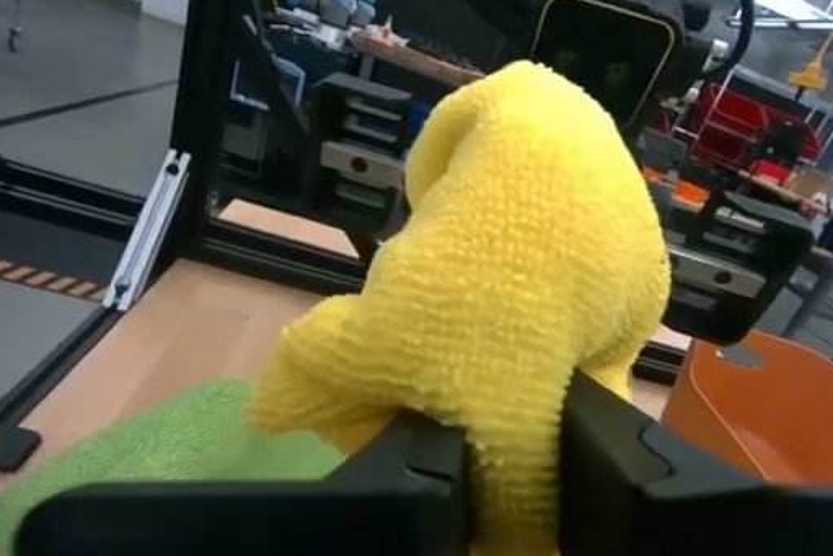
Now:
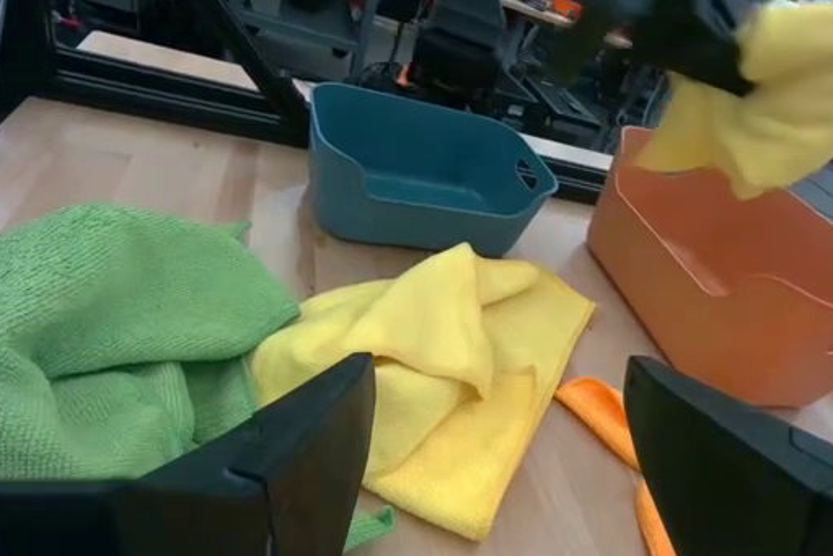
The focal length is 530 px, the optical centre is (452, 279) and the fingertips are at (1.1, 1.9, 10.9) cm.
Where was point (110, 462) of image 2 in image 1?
out of view
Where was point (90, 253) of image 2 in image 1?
[219, 429]
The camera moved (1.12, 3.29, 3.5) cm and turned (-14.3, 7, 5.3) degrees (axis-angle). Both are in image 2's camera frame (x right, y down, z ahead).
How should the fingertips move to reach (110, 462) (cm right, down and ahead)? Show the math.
Match in image 1: out of view, so can't triangulate
Depth ≈ 18.3 cm
Right of the camera ≈ -12.0 cm
Down from the camera ≈ 6.4 cm
Offset = (right, down, depth) - fingertips = (-12.0, 6.4, 18.3) - (1.1, 1.9, 10.9) = (-13.1, 4.5, 7.4) cm
If I closed now, would that point be between the fingertips? no
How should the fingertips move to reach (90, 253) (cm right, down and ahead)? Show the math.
Match in image 1: (219, 429)
Lens distortion: small
Without the rotation = (219, 429) rotated by (14.3, -7, -5.3) degrees = (159, 322)
Shift in x = 159 - 90 = 69 px
Pixels from centre = 159 - 452 = -293 px
Depth = (focal length * move right - pixels from centre * move ahead) / shift = (530 * 1.12 - (-293) * 3.5) / 69 = (593.6 - (-1025.5)) / 69 = 1619.1 / 69 = 23.5 cm
Right of the camera ≈ -16.2 cm
Down from the camera ≈ -1.2 cm
Offset = (right, down, depth) - fingertips = (-16.2, -1.2, 23.5) - (1.1, 1.9, 10.9) = (-17.3, -3.1, 12.6) cm
If I closed now, would that point be between the fingertips? no
